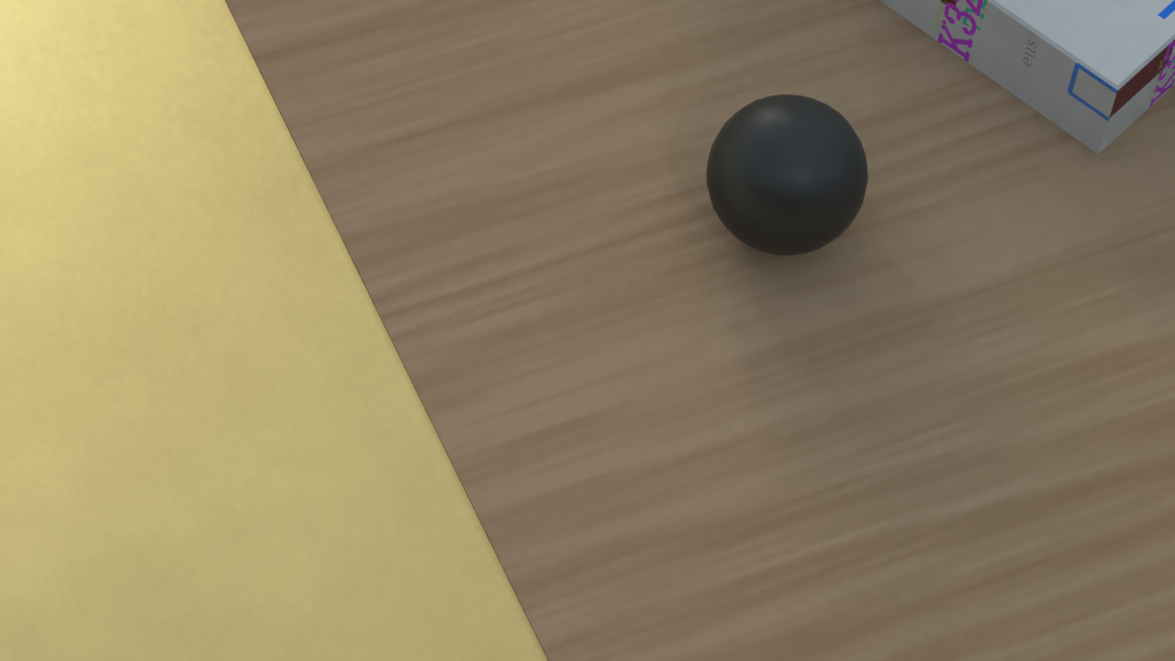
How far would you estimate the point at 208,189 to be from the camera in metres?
0.802

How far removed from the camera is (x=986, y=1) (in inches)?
32.20

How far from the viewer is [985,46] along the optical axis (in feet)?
2.721

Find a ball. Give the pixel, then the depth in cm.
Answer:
(787, 174), 76.9 cm

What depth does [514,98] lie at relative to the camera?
82.4 cm

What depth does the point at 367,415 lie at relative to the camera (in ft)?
2.511

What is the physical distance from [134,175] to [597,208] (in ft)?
0.383

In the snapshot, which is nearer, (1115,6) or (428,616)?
(428,616)

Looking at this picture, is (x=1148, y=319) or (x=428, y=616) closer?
(x=428, y=616)

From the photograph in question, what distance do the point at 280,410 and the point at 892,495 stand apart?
148 mm

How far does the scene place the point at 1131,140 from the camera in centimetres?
82.8

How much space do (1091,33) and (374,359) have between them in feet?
0.661

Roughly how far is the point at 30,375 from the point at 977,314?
23.2 centimetres

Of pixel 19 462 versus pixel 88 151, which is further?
pixel 88 151

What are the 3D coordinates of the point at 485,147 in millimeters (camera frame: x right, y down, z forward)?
(-26, -47, 814)

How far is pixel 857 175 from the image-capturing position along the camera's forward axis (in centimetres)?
77.8

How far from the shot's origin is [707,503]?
75.5 cm

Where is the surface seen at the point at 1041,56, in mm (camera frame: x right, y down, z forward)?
(116, -70, 816)
